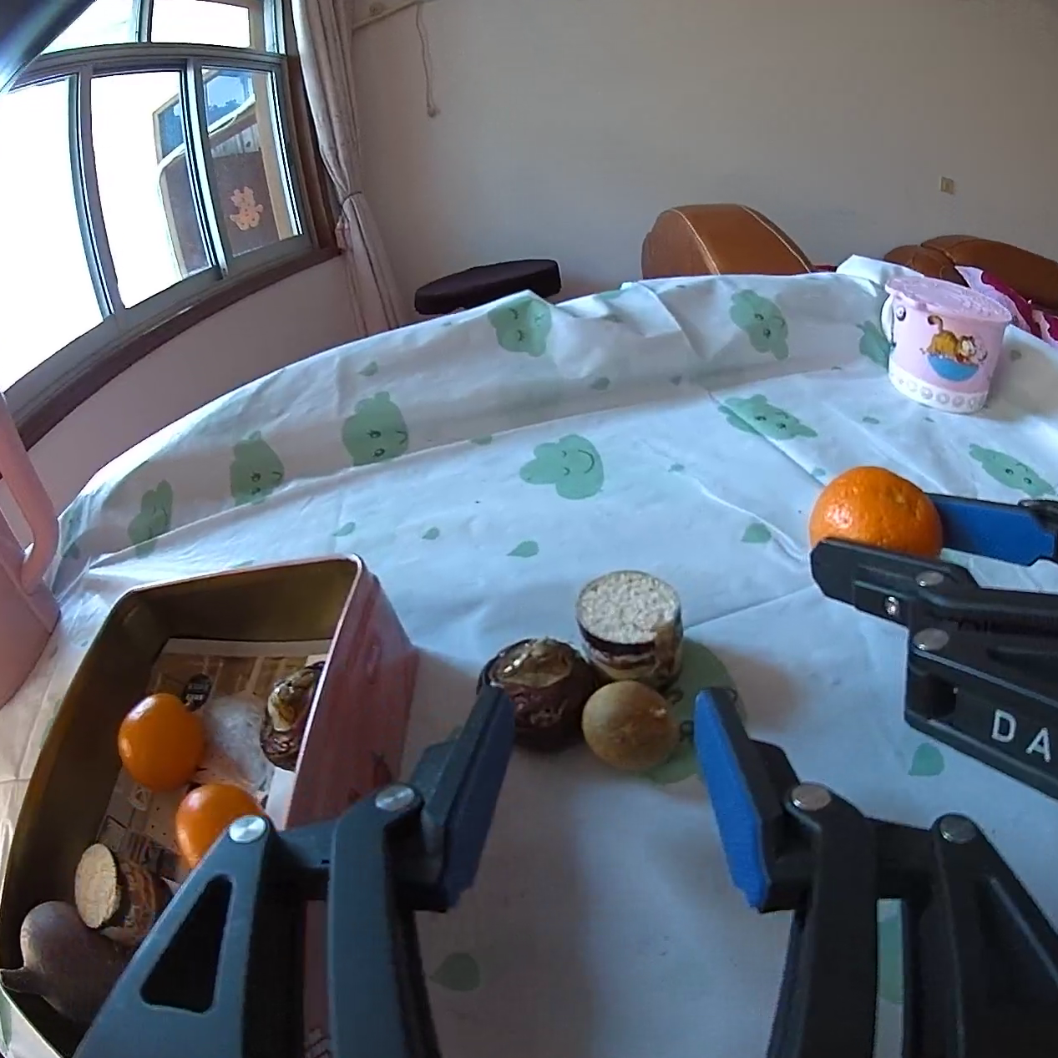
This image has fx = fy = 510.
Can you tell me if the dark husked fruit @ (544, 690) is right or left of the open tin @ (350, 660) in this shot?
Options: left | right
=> right
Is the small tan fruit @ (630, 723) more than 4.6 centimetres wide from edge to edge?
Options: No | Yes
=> No
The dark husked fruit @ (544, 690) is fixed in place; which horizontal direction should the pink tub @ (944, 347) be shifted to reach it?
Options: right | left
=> left
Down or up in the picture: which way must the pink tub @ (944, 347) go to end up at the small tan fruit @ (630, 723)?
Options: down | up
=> down
